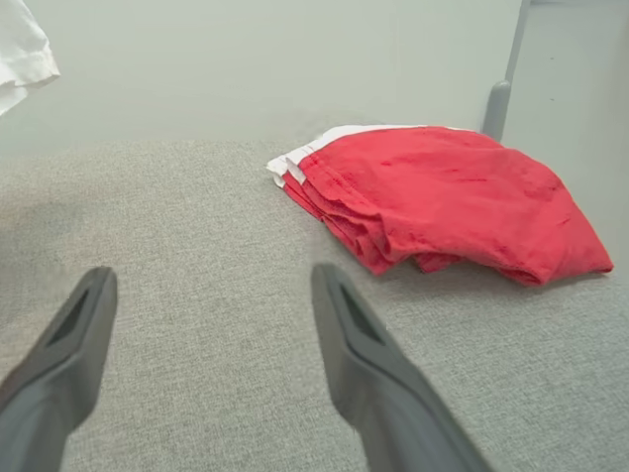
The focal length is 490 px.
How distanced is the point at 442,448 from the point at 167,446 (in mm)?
168

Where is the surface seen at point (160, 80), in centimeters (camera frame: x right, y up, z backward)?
(-25.2, 26.0, -78.6)

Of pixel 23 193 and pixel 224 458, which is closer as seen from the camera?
pixel 224 458

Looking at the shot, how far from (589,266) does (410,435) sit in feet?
0.95

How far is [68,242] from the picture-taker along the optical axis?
30.9 centimetres

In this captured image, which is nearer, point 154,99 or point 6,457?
point 6,457

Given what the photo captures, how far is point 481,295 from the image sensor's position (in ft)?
0.99

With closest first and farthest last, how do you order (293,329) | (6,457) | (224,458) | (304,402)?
1. (6,457)
2. (224,458)
3. (304,402)
4. (293,329)

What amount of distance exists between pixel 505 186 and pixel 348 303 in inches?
11.03

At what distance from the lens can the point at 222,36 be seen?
0.79m

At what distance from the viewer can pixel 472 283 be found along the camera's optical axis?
0.31 metres

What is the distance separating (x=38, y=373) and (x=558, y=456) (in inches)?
9.03

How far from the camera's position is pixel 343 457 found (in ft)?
0.71

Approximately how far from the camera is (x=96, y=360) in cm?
8.1

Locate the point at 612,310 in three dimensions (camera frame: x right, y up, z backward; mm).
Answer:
(160, -41, -309)

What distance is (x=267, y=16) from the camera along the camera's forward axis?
2.642 feet

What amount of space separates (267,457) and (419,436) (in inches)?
6.09

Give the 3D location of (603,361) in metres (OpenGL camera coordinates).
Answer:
(0.140, -0.062, -0.277)

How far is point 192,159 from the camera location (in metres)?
0.43

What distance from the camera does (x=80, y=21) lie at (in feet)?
2.27

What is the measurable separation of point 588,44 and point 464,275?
2.90 meters

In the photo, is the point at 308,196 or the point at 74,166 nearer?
the point at 308,196

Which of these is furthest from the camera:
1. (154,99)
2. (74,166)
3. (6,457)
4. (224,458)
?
(154,99)
